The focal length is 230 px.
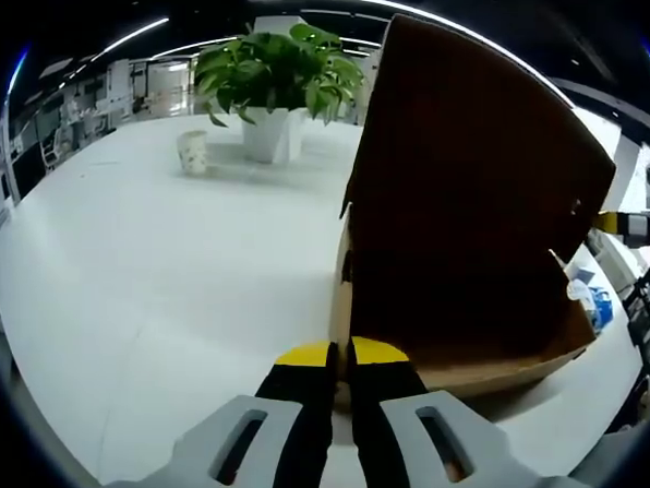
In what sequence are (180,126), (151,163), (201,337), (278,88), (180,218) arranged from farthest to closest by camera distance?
(180,126) > (151,163) > (278,88) > (180,218) > (201,337)

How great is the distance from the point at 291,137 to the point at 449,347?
1.527 ft

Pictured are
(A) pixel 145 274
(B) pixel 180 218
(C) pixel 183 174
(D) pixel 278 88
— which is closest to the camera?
(A) pixel 145 274

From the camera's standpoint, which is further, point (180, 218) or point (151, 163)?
point (151, 163)

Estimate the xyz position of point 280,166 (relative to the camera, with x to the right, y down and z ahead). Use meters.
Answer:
(-0.096, -0.166, 0.473)

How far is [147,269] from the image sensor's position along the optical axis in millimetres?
224

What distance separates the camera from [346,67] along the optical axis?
0.39 m

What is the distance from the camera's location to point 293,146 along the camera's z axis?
19.05 inches

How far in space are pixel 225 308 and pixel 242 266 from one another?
58 millimetres

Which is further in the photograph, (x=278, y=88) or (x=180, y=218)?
(x=278, y=88)

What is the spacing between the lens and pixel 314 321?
0.702 ft

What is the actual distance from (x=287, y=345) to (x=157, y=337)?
0.13m

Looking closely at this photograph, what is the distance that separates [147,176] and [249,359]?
482mm

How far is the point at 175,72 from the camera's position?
3.38 m

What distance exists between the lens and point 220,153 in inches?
20.10

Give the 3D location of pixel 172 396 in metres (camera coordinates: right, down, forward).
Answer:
(-0.130, 0.129, 0.131)

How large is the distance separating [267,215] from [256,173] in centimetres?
15.4

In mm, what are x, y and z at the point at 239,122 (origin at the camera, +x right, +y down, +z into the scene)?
(-341, -471, 774)

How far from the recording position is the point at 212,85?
1.042ft

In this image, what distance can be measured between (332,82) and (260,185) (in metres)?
0.27

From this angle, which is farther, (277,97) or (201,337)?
(277,97)

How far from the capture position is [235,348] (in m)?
0.18

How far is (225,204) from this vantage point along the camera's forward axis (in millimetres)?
342
